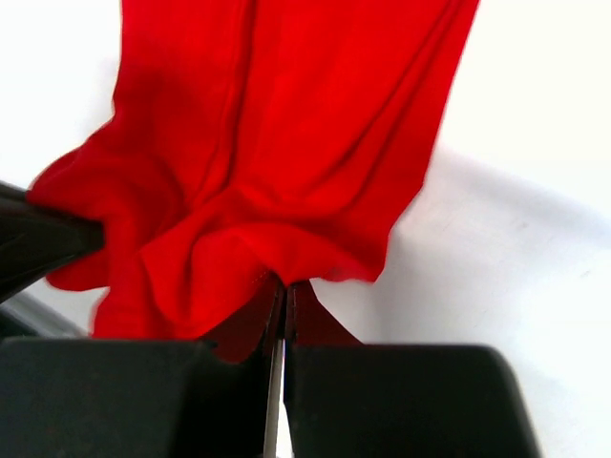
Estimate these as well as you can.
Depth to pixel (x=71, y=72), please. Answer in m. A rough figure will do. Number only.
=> 0.26
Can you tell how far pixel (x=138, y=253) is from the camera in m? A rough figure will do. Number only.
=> 0.19
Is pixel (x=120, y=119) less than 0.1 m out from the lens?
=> no
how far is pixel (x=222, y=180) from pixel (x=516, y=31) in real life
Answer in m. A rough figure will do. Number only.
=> 0.16
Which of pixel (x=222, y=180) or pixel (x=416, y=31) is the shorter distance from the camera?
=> pixel (x=416, y=31)
